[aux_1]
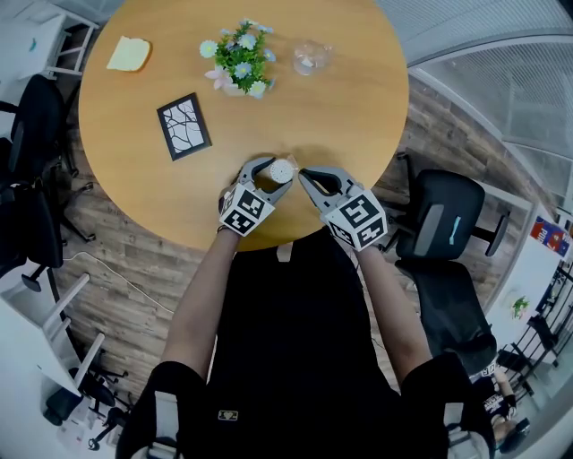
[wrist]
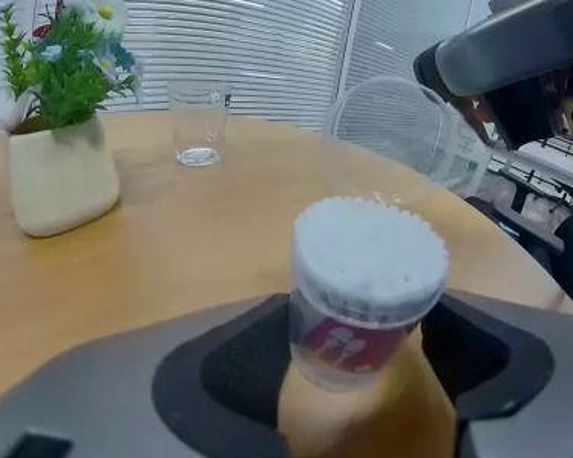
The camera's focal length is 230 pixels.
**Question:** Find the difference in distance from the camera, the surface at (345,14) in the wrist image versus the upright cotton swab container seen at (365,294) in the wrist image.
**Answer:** Estimated 58.3 centimetres.

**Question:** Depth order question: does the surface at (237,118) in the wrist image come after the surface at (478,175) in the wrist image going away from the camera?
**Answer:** no

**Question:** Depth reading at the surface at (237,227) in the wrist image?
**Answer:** The camera is 19.8 centimetres from the surface at (237,227) in the wrist image.

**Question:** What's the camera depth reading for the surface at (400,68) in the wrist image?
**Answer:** Approximately 90.6 centimetres.

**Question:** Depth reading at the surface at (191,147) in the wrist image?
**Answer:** Approximately 27.8 centimetres.

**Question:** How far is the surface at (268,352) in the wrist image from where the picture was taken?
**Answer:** 8.2 centimetres.

